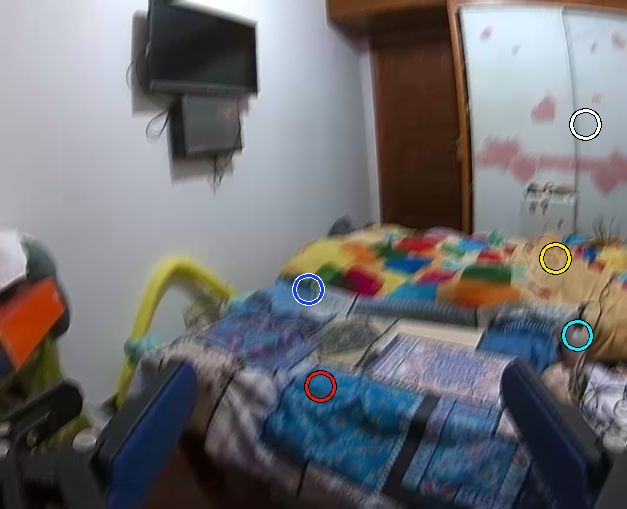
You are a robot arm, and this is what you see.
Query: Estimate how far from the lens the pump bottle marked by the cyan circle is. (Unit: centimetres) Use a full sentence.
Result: The pump bottle marked by the cyan circle is at a depth of 64.2 centimeters.
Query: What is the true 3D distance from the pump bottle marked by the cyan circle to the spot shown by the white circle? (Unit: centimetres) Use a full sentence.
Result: Measured point to point, the pump bottle marked by the cyan circle and the spot shown by the white circle are 199.9 centimeters apart.
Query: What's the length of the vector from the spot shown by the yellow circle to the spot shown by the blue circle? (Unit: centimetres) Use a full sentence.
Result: The 3D distance between the spot shown by the yellow circle and the spot shown by the blue circle comes to 97.6 centimeters.
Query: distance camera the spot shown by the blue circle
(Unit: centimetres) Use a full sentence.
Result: The spot shown by the blue circle is at a depth of 120.3 centimeters.
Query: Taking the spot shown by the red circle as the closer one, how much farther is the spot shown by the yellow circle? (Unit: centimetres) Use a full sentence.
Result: From the camera, the spot shown by the yellow circle is more distant than the spot shown by the red circle by 52.8 centimeters.
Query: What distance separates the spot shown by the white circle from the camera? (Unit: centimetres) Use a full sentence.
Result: The camera is separated from the spot shown by the white circle by 180.8 centimeters.
